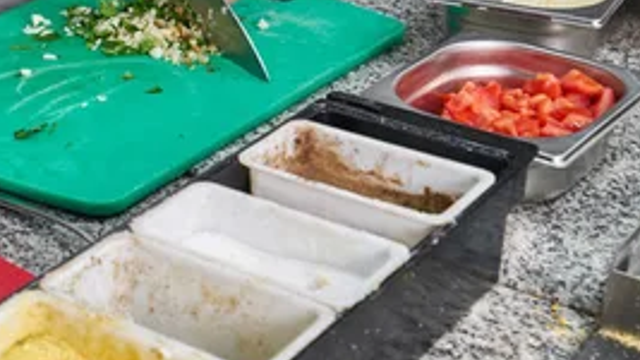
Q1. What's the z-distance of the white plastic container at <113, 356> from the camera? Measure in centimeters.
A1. 109.0 cm

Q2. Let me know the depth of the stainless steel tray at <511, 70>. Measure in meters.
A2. 1.473 m

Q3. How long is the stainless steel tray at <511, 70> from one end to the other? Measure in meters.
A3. 0.177 m

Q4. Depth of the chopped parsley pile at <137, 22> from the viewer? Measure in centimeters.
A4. 155.5 cm

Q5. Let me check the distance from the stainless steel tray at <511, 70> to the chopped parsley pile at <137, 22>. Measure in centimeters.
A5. 29.4 cm

